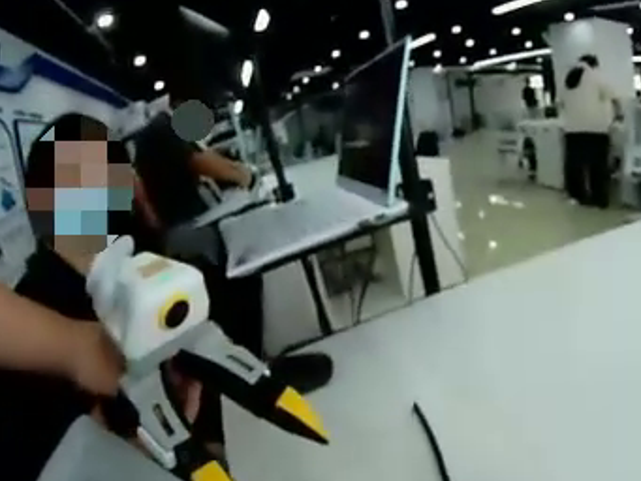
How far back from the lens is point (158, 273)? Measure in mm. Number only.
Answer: 253
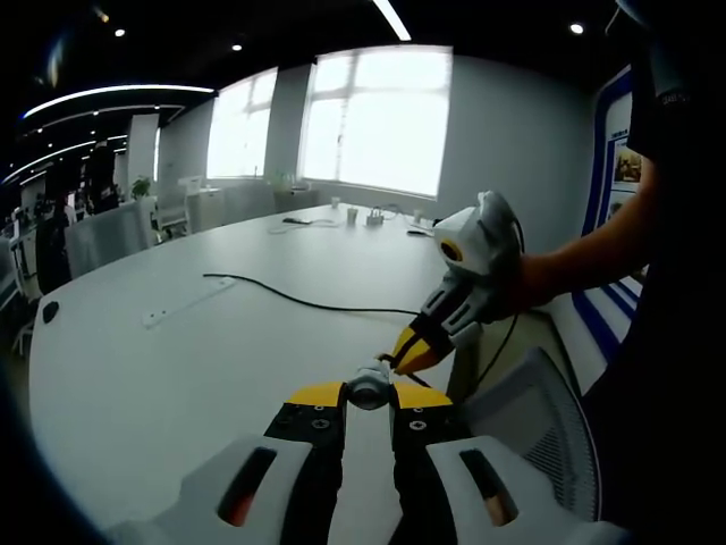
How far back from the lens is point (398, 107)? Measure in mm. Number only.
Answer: 2174
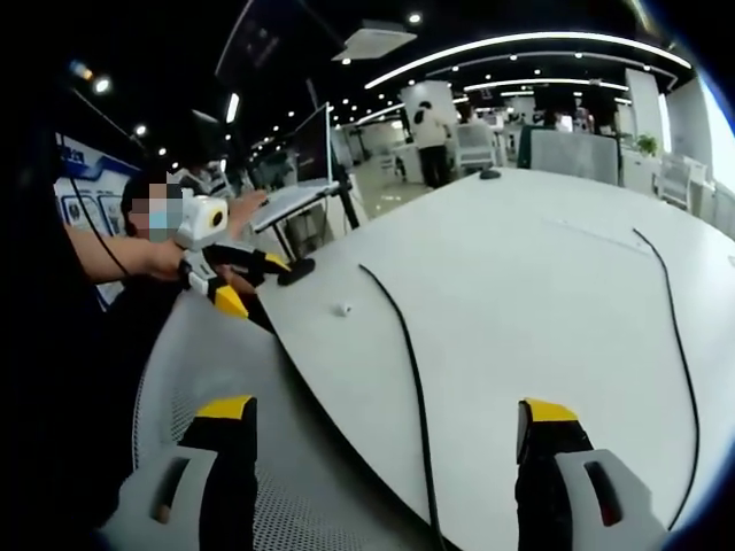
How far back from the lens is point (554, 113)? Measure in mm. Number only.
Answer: 1634
